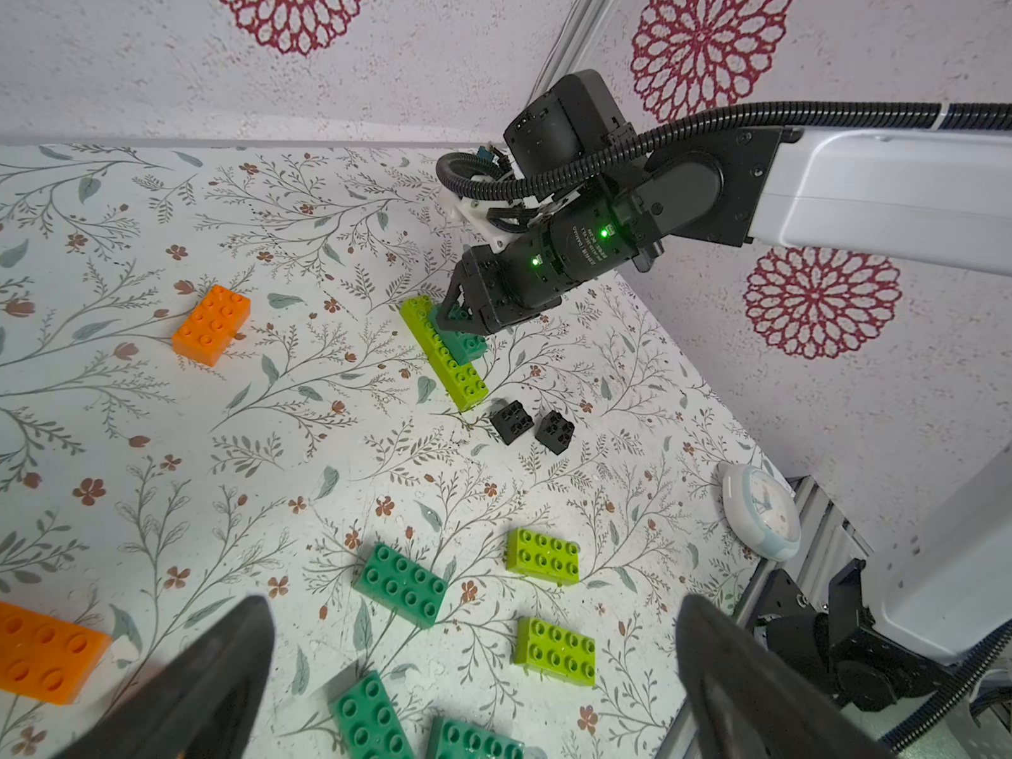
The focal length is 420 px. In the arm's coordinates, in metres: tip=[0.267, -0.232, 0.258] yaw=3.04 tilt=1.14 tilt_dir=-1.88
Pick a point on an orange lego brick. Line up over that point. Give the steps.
Orange lego brick: pixel (11, 649)
Where the gripper would land: (324, 675)
Gap right in the image ≈ -0.162 m
Gap up in the image ≈ 0.007 m
Image right, in the arm's axes = (cos(yaw), sin(yaw)) = (cos(3.04), sin(3.04)) = (-0.995, 0.101)
Image up, in the arm's axes = (-sin(yaw), cos(yaw)) = (-0.101, -0.995)
Move = gap right * image right + gap up * image up = -0.162 * (-0.995, 0.101) + 0.007 * (-0.101, -0.995) = (0.160, -0.023) m
Target = tip + move = (0.267, -0.232) + (0.160, -0.023) = (0.427, -0.255) m
Distance to move = sqrt(0.160^2 + (-0.023)^2) = 0.162 m
Lined up already (within 0.02 m)? 0.162 >= 0.02, so no
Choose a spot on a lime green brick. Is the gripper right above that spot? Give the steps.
Lime green brick: pixel (457, 375)
Where the gripper would land: (324, 675)
Gap right in the image ≈ 0.081 m
Gap up in the image ≈ 0.244 m
Image right, in the arm's axes = (cos(yaw), sin(yaw)) = (cos(3.04), sin(3.04)) = (-0.995, 0.101)
Image up, in the arm's axes = (-sin(yaw), cos(yaw)) = (-0.101, -0.995)
Move = gap right * image right + gap up * image up = 0.081 * (-0.995, 0.101) + 0.244 * (-0.101, -0.995) = (-0.105, -0.235) m
Target = tip + move = (0.267, -0.232) + (-0.105, -0.235) = (0.162, -0.467) m
Distance to move = sqrt((-0.105)^2 + (-0.235)^2) = 0.257 m
Lined up (within 0.02 m)? 0.257 >= 0.02, so no
